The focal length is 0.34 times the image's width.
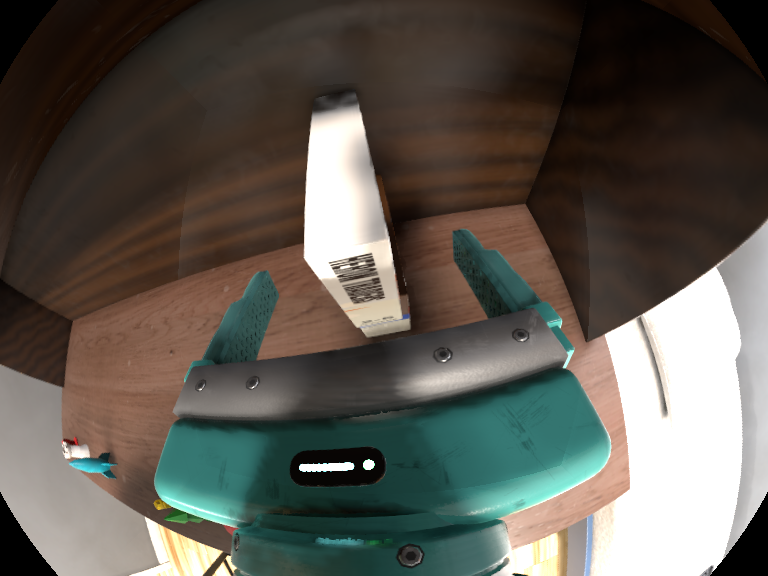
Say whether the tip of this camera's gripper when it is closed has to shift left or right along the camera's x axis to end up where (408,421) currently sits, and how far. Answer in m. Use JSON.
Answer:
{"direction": "right", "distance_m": 0.019}

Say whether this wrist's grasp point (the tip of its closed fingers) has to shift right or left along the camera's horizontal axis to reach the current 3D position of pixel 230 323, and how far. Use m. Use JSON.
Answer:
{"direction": "left", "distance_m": 0.058}

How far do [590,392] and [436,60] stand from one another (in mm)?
375

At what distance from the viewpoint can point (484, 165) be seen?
0.881 feet

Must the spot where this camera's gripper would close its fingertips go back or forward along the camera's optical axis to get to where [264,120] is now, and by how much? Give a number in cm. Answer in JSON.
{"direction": "forward", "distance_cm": 3.0}

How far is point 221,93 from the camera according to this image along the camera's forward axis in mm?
144

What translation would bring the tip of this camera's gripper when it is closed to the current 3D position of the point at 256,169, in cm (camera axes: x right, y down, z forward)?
(-11.6, -10.7, 7.5)

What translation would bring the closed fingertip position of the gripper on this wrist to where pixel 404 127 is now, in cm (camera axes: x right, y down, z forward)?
(3.4, -13.8, 6.4)

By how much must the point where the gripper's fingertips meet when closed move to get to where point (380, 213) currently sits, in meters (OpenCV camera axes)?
(0.013, -0.017, -0.046)

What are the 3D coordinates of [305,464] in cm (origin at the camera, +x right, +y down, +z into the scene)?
(-1.5, 3.4, 4.1)

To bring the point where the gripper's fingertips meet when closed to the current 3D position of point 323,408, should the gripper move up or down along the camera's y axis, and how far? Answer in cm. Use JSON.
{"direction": "down", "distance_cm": 4.1}

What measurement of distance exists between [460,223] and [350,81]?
0.232 metres

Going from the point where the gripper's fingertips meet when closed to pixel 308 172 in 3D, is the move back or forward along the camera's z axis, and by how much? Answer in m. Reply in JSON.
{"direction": "back", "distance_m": 0.028}

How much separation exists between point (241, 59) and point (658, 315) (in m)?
0.878

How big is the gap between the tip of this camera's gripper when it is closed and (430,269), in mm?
179

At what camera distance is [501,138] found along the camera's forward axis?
23.3 centimetres

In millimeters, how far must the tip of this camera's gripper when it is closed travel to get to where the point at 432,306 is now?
164

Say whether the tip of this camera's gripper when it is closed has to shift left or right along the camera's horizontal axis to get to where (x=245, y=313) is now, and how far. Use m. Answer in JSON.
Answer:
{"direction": "left", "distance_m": 0.053}

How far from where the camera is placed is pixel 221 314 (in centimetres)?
32.6

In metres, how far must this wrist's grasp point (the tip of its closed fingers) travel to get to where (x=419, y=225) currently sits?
0.215
